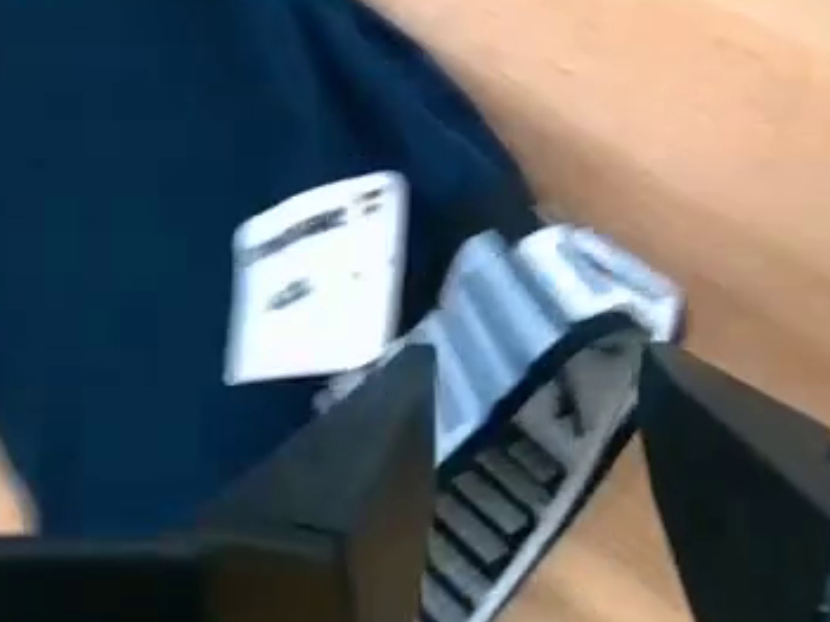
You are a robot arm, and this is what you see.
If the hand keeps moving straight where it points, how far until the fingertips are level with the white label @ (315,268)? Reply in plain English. Ignoring sideways offset, the white label @ (315,268) is ahead of the fingertips along the approach axis by 8.1 centimetres.
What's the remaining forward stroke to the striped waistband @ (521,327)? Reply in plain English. To be level with the striped waistband @ (521,327), the gripper must still advance 2.8 centimetres.
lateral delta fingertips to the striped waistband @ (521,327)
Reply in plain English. The horizontal offset in the image from the tool tip to the striped waistband @ (521,327) is 0.1 centimetres left.
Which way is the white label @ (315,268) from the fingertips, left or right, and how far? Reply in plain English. To be in line with the white label @ (315,268), the fingertips should slide 4.9 centimetres left.
